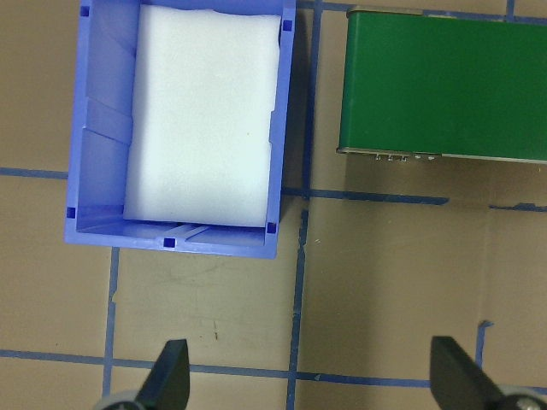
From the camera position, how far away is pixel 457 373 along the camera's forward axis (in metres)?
0.120

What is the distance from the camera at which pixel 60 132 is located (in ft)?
1.680

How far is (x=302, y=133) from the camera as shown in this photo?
0.508m

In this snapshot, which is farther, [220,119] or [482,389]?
[220,119]

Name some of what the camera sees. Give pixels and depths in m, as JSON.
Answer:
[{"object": "brown table", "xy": [385, 264], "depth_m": 0.510}, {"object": "blue bin", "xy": [98, 154], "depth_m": 0.407}, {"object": "green conveyor belt", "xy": [445, 84], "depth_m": 0.435}]

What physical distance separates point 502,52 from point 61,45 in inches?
21.04

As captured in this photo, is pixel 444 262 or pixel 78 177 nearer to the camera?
pixel 78 177

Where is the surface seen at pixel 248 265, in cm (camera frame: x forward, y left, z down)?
(51.2, 3.7, 7.8)

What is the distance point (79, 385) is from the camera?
0.520 m

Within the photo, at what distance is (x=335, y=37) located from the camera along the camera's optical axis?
19.87 inches

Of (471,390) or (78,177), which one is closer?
(471,390)

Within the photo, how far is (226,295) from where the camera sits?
51.4 cm

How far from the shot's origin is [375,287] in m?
0.511

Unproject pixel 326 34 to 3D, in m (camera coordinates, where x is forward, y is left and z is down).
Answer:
(0.505, -0.063, -0.218)

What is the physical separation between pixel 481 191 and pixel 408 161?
0.334 feet

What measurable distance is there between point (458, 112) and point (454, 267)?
0.653 feet

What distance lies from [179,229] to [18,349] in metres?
0.297

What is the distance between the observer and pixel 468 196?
0.506m
